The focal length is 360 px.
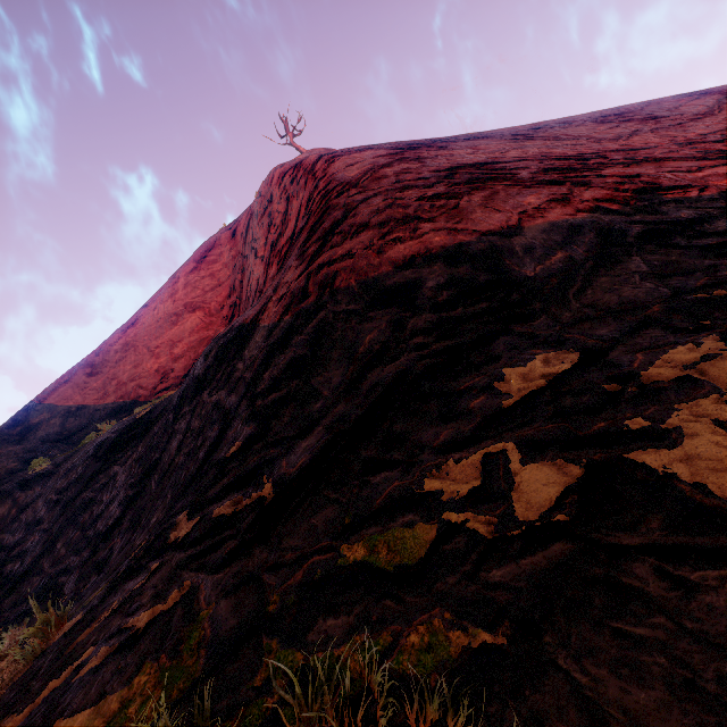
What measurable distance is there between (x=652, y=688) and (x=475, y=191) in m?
5.62

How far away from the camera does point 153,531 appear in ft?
14.5

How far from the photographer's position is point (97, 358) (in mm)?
14938

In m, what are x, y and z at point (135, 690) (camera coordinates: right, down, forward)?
(-1.23, 1.76, 1.96)

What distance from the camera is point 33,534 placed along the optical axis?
8484 mm

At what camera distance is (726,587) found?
1120mm

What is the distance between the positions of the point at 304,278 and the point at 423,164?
3.67 meters

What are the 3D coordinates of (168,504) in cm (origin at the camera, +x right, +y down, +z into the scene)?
(-263, 191, 490)

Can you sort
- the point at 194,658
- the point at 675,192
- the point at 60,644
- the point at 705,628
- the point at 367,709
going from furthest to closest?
the point at 675,192 > the point at 60,644 > the point at 194,658 > the point at 367,709 > the point at 705,628

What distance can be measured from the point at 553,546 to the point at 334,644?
3.30 feet

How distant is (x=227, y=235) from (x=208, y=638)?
50.1 ft

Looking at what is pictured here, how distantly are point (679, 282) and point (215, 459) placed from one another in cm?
504

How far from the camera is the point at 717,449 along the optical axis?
4.89ft

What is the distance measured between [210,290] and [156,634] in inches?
526

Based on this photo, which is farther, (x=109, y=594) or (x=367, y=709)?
(x=109, y=594)

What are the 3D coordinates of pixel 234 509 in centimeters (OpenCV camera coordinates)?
(-111, 126, 314)

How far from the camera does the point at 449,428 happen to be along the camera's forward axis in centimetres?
246

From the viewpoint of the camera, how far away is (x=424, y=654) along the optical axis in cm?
133

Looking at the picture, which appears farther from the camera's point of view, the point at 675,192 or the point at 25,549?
the point at 25,549

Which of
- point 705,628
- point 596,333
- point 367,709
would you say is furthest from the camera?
point 596,333

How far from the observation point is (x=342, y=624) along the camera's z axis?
1.62m

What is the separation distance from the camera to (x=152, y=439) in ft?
25.1

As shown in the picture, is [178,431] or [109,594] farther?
[178,431]
